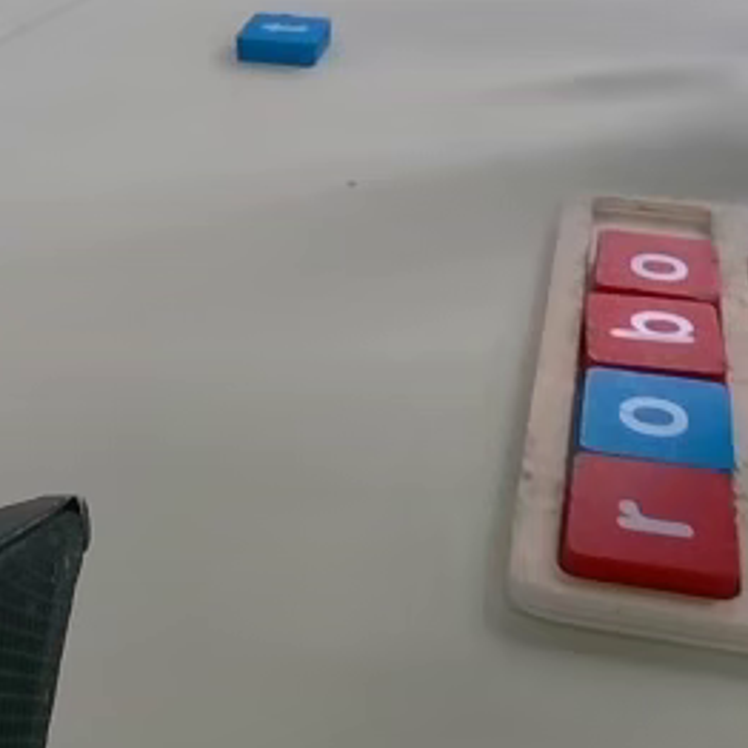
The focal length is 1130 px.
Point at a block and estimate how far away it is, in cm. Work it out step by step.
Location: (655, 526)
Edge pixels: (568, 514), (737, 538)
Apparent size = sqrt((737 - 568)^2 + (538 - 514)^2) = 171 px
True size: about 3.0 cm
Distance = focal length * true size / apparent size = 1130 * 3.0 / 171 = 19.8 cm
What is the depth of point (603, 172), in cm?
34.0
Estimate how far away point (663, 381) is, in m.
0.23
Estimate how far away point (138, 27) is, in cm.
43.4
